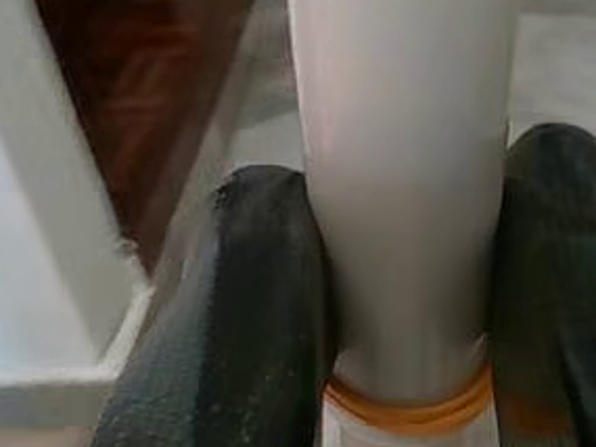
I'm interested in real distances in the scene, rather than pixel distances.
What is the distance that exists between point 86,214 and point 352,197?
934mm

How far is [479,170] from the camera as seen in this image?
81 millimetres

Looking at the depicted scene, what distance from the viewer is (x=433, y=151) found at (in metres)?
0.078

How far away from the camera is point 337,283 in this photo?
0.297 feet

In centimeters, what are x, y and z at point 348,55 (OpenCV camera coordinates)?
(0.4, -1.4, 7.2)

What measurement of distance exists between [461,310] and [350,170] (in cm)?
2.2

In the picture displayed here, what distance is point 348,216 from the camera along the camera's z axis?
83mm

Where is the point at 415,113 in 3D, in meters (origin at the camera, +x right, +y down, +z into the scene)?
(0.011, -0.010, 0.075)

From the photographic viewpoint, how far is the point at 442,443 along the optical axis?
0.108 metres

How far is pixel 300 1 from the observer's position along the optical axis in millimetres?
74

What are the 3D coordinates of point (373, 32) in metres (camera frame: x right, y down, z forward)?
(0.006, -0.016, 0.070)

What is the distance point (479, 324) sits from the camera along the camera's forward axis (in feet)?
0.311

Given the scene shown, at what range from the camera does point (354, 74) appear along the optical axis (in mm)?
73

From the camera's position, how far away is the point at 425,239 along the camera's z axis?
0.084m

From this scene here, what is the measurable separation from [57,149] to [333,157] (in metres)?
0.880
